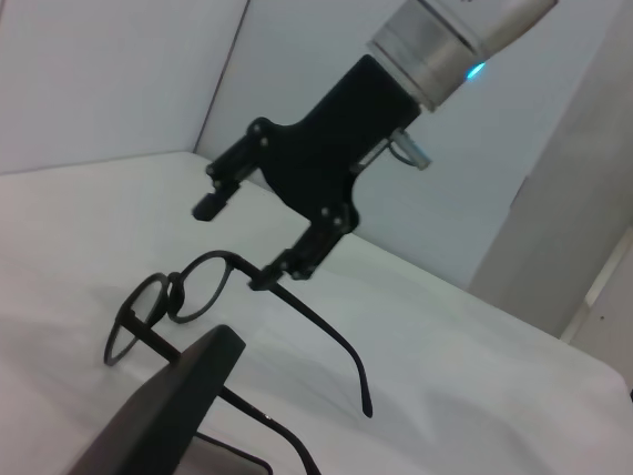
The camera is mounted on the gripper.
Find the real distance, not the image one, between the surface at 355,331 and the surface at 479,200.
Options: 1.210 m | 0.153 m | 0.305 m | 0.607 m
0.305 m

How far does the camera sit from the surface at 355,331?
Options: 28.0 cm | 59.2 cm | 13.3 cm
59.2 cm

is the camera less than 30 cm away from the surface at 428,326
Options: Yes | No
No

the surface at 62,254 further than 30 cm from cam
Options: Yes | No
Yes

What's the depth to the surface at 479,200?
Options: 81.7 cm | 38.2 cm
81.7 cm

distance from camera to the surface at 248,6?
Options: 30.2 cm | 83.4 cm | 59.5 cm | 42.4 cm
83.4 cm

